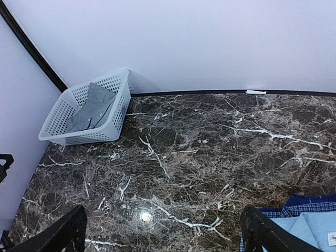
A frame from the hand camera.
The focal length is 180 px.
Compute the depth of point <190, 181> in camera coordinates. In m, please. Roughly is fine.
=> around 0.39 meters
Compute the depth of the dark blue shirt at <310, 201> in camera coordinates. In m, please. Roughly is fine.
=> around 0.24 meters
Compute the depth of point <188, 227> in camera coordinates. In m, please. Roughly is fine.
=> around 0.32 meters
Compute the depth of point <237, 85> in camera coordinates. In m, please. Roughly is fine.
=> around 0.51 meters
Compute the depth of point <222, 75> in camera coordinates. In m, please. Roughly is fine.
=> around 0.50 meters
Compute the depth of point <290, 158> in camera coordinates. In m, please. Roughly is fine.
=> around 0.33 meters
